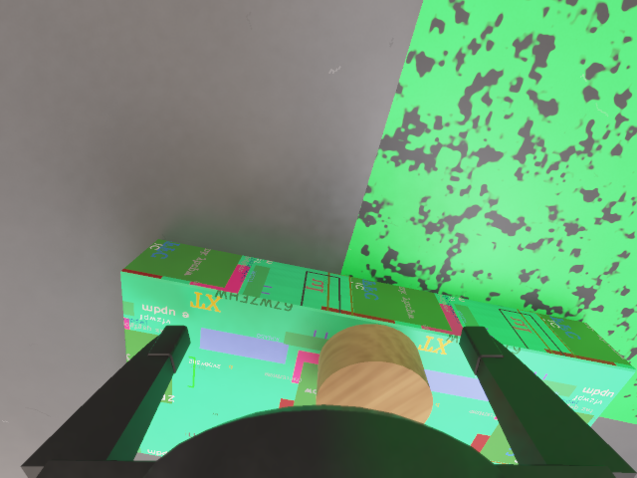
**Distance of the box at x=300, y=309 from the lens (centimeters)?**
14.0

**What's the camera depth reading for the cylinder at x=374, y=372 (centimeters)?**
12.4

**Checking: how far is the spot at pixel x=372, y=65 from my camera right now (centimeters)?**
13.1

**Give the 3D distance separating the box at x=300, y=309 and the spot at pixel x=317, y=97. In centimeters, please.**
8.9

